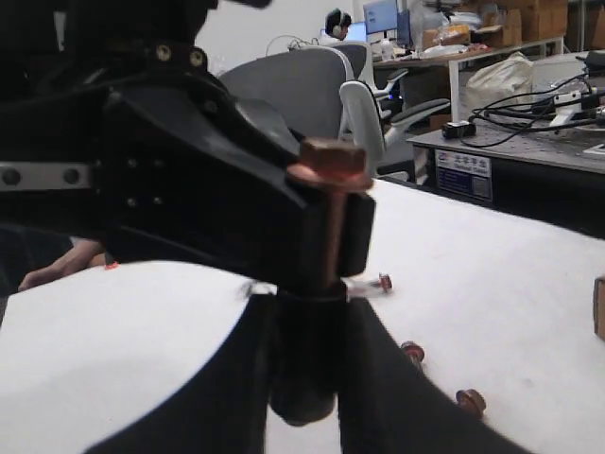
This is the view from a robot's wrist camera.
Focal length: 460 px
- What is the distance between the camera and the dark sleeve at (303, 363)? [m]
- 0.103 m
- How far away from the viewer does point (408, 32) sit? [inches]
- 146.6 in
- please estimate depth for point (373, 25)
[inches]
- 151.6 in
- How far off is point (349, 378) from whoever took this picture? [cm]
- 8.8 cm
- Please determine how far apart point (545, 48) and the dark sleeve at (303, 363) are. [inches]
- 154.4 in
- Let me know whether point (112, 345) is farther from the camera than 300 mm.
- Yes
